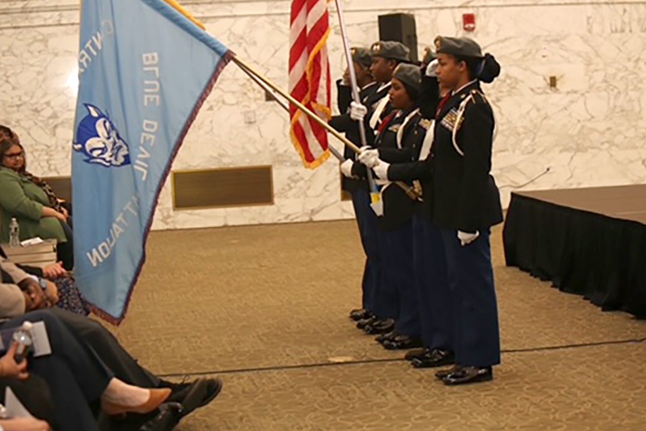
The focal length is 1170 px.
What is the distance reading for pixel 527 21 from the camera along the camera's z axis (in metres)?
13.6

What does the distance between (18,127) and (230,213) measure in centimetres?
258

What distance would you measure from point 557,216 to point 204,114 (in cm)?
566

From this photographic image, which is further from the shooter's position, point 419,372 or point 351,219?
point 351,219

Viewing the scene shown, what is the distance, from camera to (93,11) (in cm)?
520

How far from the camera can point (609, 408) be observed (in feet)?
16.9

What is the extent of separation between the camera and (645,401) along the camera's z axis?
5.23 m

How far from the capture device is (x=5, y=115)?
13.4m

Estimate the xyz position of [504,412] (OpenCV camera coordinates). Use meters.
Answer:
(0.80, 0.87, 5.17)

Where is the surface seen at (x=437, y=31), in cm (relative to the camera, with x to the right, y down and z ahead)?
(132, -213, 1354)

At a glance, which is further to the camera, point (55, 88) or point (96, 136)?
point (55, 88)

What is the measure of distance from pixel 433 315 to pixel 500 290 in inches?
96.2

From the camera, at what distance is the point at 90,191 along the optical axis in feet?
16.6

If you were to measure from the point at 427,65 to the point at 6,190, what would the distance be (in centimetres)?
309

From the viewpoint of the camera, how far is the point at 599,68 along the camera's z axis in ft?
45.3

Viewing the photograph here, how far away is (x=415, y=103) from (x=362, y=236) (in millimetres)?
1229

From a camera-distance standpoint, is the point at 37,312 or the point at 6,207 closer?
the point at 37,312

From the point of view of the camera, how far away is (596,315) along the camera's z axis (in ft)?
24.2

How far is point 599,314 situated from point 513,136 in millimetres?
6551

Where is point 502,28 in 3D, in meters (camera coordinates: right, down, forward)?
(2.09, -2.18, 13.58)

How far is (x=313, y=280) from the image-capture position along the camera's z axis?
30.3 ft

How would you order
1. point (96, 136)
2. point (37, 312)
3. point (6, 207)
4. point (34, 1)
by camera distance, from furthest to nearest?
point (34, 1) → point (6, 207) → point (96, 136) → point (37, 312)

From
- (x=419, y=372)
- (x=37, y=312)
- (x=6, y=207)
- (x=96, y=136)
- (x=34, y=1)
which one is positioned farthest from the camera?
(x=34, y=1)
